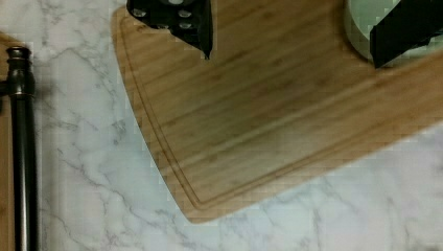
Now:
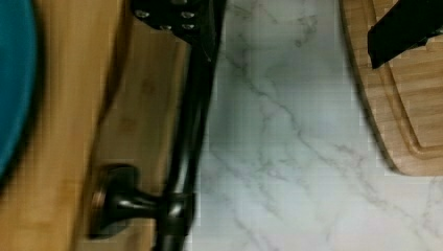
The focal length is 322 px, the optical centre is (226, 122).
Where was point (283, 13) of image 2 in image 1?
[101, 121]
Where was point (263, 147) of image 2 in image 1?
[108, 226]
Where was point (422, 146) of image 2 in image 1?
[201, 201]
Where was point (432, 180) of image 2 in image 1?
[219, 220]
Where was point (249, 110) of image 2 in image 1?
[92, 200]
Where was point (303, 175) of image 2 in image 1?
[138, 239]
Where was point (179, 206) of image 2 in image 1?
out of view
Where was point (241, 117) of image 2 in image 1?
[88, 207]
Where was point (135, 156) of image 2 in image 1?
out of view
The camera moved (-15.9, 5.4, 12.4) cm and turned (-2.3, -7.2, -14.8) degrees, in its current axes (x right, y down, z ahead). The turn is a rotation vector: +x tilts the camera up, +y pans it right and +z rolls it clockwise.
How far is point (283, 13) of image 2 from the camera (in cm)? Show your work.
In image 1: (101, 121)
Lens distortion: small
Without the rotation = (101, 121) rotated by (2.3, 7.2, 14.8) degrees = (151, 83)
Shift in x = 151 - 283 = -132 px
Pixels from centre = 151 - 226 = -75 px
Depth = (focal length * move right - pixels from centre * move ahead) / shift = (322 * (-15.9) - (-75) * 12.4) / (-132) = (-5119.8 - (-930)) / (-132) = -4189.8 / (-132) = 31.7 cm
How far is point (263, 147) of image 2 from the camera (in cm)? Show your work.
In image 1: (108, 226)
Lens distortion: small
Without the rotation = (108, 226) rotated by (2.3, 7.2, 14.8) degrees = (133, 181)
Shift in x = 133 - 263 = -130 px
Pixels from centre = 133 - 226 = -93 px
Depth = (focal length * move right - pixels from centre * move ahead) / shift = (322 * (-15.9) - (-93) * 12.4) / (-130) = (-5119.8 - (-1153.2)) / (-130) = -3966.6 / (-130) = 30.5 cm
